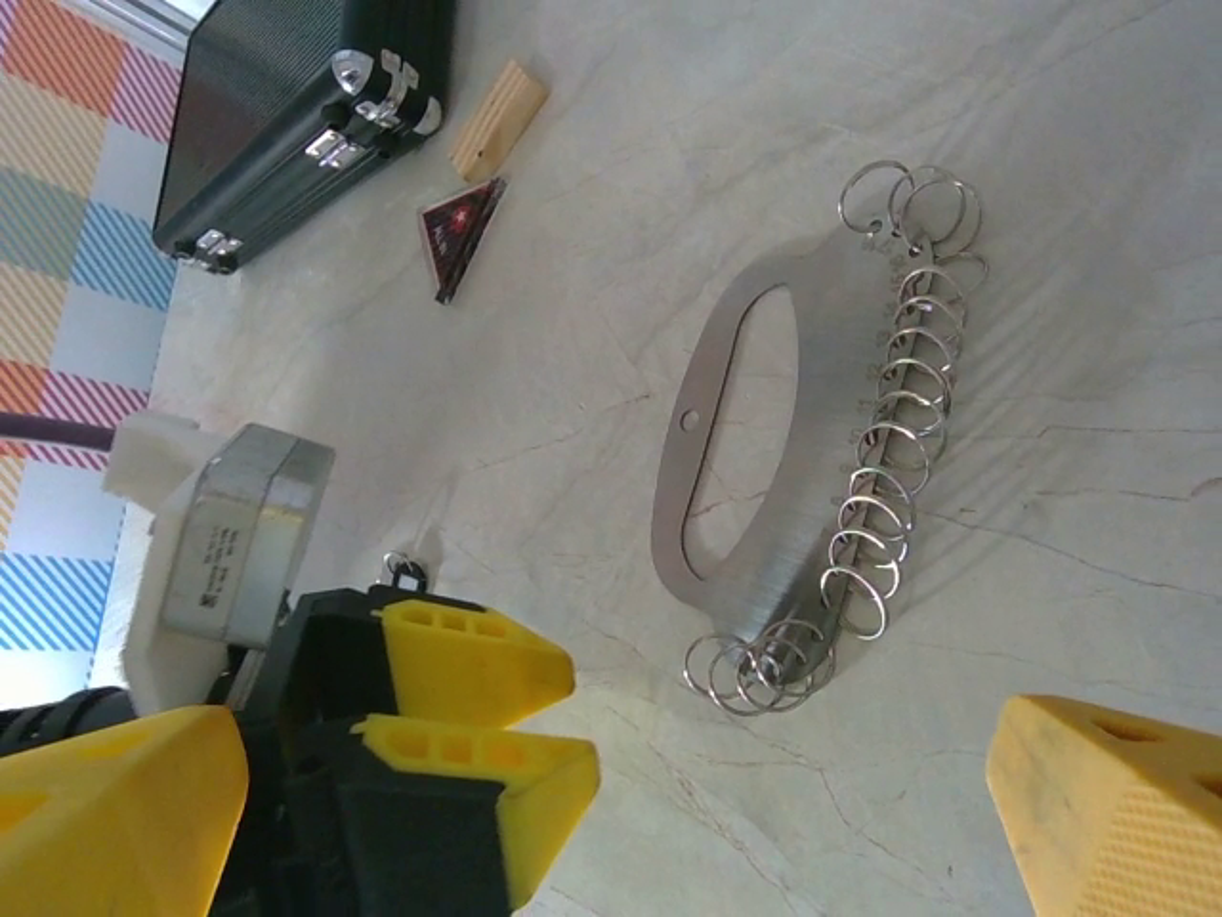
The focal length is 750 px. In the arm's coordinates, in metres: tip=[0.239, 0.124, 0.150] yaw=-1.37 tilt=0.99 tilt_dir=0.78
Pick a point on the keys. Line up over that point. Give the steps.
Keys: pixel (821, 440)
Spot straight below the gripper: (960, 717)
Gap right in the image: about -0.029 m
Gap up in the image: about 0.083 m
Image right, in the arm's axes = (cos(yaw), sin(yaw)) = (cos(-1.37), sin(-1.37)) = (0.199, -0.980)
Image up, in the arm's axes = (-sin(yaw), cos(yaw)) = (0.980, 0.199)
Move = gap right * image right + gap up * image up = -0.029 * (0.199, -0.980) + 0.083 * (0.980, 0.199) = (0.076, 0.045) m
Goal = tip + move = (0.239, 0.124) + (0.076, 0.045) = (0.315, 0.169) m
Distance to move = sqrt(0.076^2 + 0.045^2) = 0.088 m
Already lined up (within 0.02 m)? 0.088 >= 0.02, so no
